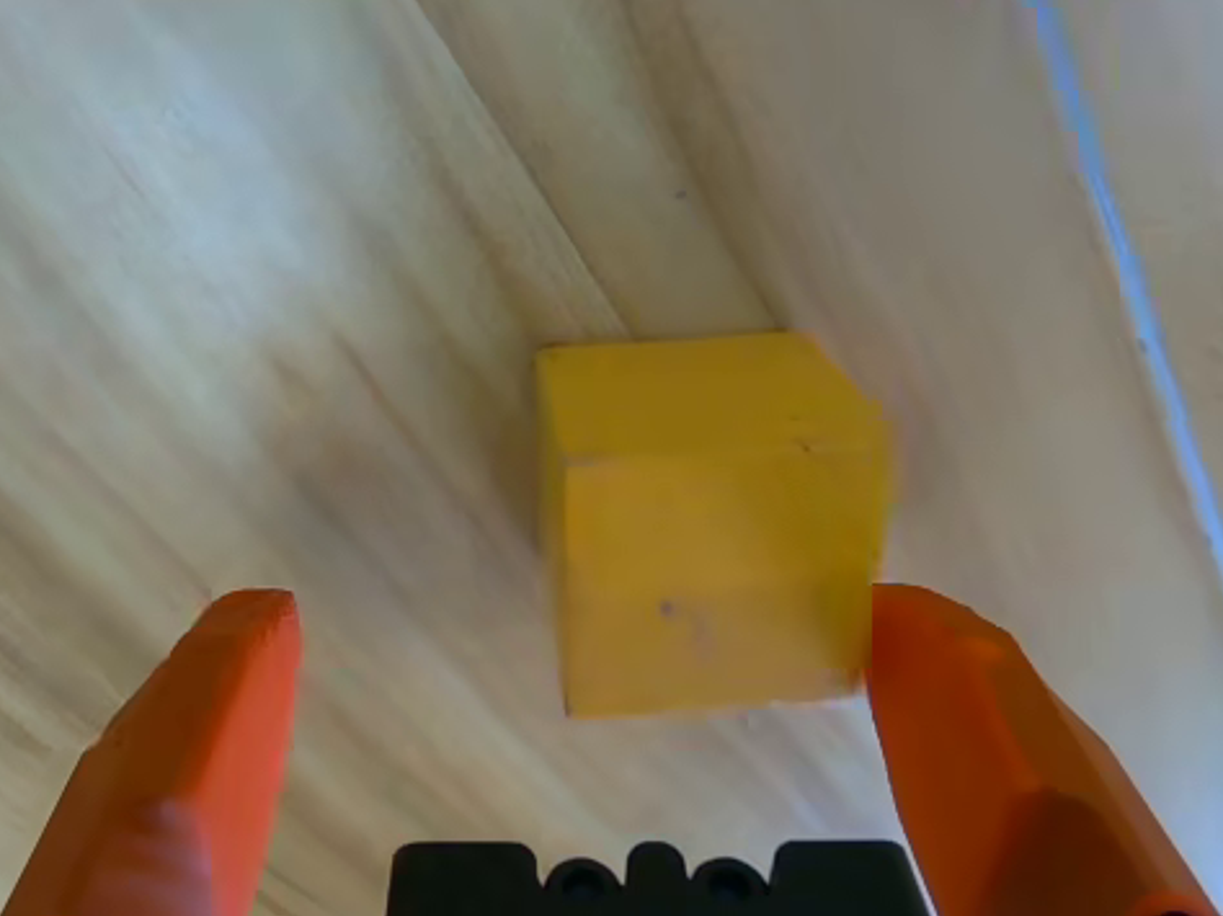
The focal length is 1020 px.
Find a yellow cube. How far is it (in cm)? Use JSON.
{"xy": [715, 468], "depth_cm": 11.8}
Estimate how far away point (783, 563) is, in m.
0.13
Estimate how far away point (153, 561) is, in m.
0.16
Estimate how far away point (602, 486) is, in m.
0.12
